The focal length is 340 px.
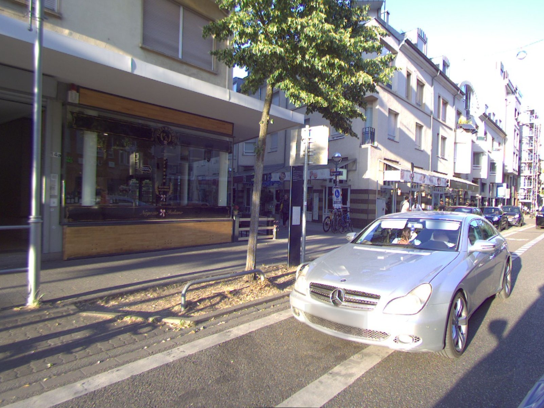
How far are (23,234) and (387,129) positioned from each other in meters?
16.3

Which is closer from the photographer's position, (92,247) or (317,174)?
(92,247)

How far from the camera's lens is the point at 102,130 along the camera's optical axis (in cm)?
779

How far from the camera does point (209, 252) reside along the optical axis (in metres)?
8.91

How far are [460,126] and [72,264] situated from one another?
1161 inches

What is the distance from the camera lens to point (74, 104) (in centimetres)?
743

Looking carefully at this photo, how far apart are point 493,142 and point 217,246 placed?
1545 inches

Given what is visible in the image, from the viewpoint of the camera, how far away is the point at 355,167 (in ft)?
58.9

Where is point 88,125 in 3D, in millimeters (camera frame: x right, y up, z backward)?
(-4062, 1678, -7687)

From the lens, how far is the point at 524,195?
52.4m

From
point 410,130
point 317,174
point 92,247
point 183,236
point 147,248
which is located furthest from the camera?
point 410,130

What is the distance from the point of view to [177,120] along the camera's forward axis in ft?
30.3

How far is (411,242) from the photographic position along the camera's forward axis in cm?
522

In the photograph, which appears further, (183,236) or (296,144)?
(183,236)

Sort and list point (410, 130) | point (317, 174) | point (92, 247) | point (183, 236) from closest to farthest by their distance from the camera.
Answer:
point (92, 247)
point (183, 236)
point (317, 174)
point (410, 130)

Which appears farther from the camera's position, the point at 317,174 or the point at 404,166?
the point at 317,174

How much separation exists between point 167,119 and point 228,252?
3.74 m

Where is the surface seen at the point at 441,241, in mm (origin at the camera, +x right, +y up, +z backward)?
(2448, -526, -4746)

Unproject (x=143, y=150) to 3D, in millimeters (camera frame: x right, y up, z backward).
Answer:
(-6805, 2722, -18299)

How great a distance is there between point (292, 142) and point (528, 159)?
60305mm

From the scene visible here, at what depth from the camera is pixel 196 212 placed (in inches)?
382

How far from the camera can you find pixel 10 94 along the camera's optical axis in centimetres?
671

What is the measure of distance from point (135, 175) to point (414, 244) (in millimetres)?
16031
